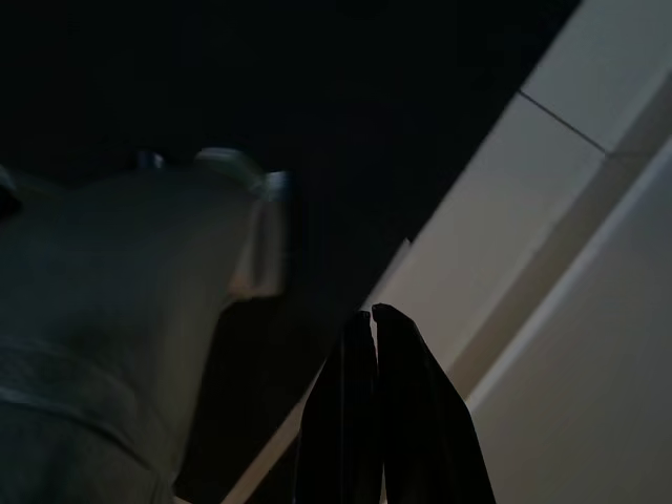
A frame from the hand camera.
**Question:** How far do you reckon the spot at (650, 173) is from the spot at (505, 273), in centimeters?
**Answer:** roughly 21.7 centimeters

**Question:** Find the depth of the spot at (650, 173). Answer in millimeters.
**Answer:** Its depth is about 539 millimeters.

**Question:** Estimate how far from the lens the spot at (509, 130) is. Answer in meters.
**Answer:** Estimated at 0.561 meters.

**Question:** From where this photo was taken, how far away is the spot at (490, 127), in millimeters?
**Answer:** It's 558 millimeters away.

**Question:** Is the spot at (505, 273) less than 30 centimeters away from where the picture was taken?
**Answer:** no

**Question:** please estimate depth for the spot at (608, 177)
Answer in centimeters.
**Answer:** 57.0 centimeters, roughly.

